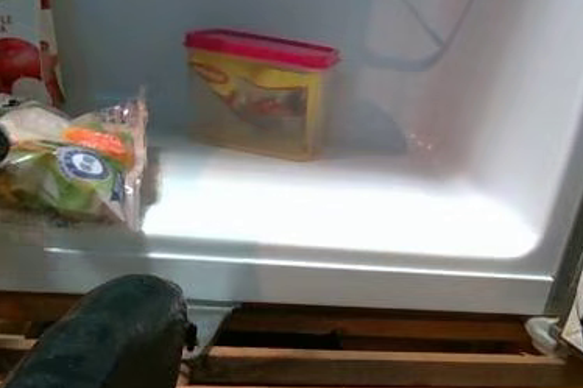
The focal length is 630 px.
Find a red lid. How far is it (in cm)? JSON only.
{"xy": [229, 42], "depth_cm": 39.4}
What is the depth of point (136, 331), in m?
0.076
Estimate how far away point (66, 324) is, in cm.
7.3
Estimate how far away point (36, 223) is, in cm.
27.1
